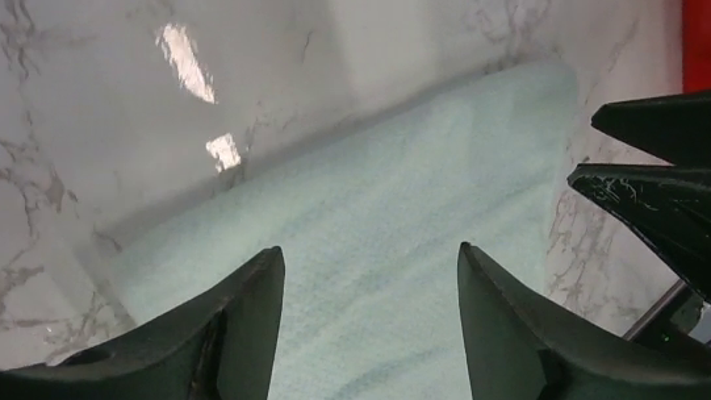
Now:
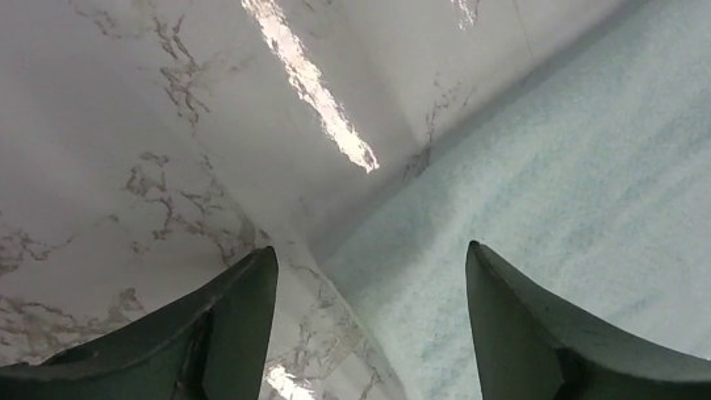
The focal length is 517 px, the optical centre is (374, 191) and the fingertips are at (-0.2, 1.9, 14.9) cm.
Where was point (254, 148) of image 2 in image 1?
[77, 116]
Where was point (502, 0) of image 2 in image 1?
[328, 53]
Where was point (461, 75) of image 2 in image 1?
[284, 104]
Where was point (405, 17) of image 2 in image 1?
[238, 43]
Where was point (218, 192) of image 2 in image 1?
[34, 146]
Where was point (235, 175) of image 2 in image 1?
[53, 135]
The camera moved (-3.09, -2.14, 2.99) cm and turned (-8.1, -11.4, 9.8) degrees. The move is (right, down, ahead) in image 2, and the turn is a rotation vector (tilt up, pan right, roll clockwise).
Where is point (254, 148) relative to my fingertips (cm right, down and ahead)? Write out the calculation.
In image 1: (77, 116)
Lens distortion: small
With the camera's turn undone = (77, 116) rotated by (8.1, 11.4, -9.8) degrees = (182, 90)
Shift in x = 182 - 254 = -72 px
Pixels from centre = 182 - 374 = -192 px
Depth = (focal length * move right - pixels from centre * move ahead) / shift = (517 * (-3.09) - (-192) * 2.99) / (-72) = (-1597.53 - (-574.08)) / (-72) = -1023.45 / (-72) = 14.2 cm
Right of the camera = (x - centre x) * depth / focal length = (254 - 374) * 14.2 / 517 = -3.3 cm
Down from the camera = (y - centre y) * depth / focal length = (148 - 191) * 14.2 / 517 = -1.2 cm
Offset = (right, down, depth) - fingertips = (-3.3, -1.2, 14.2) - (-0.2, 1.9, 14.9) = (-3.1, -3.1, -0.7) cm
Between the fingers? no
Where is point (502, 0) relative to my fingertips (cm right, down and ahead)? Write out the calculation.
In image 1: (328, 53)
Lens distortion: small
With the camera's turn undone = (328, 53) rotated by (8.1, 11.4, -9.8) degrees = (401, -27)
Shift in x = 401 - 502 = -101 px
Pixels from centre = 401 - 374 = 27 px
Depth = (focal length * move right - pixels from centre * move ahead) / shift = (517 * (-3.09) - 27 * 2.99) / (-101) = (-1597.53 - 80.73) / (-101) = -1678.26 / (-101) = 16.6 cm
Right of the camera = (x - centre x) * depth / focal length = (502 - 374) * 16.6 / 517 = 4.1 cm
Down from the camera = (y - centre y) * depth / focal length = (0 - 191) * 16.6 / 517 = -6.1 cm
Offset = (right, down, depth) - fingertips = (4.1, -6.1, 16.6) - (-0.2, 1.9, 14.9) = (4.3, -8.0, 1.7) cm
Between the fingers? no
